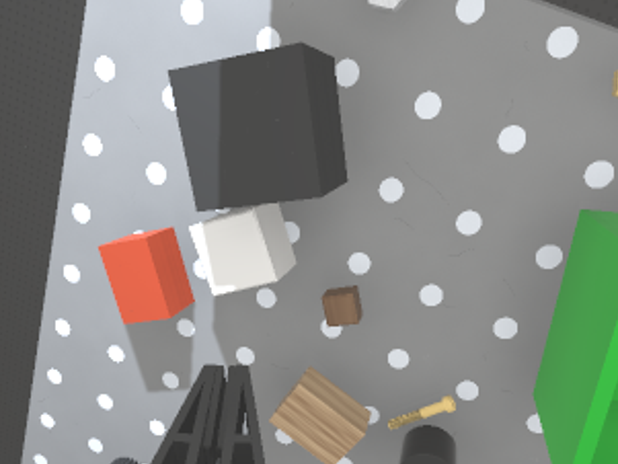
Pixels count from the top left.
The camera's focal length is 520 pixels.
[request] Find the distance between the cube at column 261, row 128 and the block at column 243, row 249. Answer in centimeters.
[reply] 6 centimetres.
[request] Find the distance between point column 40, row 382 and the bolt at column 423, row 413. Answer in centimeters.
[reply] 28 centimetres.
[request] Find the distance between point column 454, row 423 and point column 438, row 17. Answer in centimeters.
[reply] 21 centimetres.
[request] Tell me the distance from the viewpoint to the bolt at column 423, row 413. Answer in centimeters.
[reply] 29 centimetres.
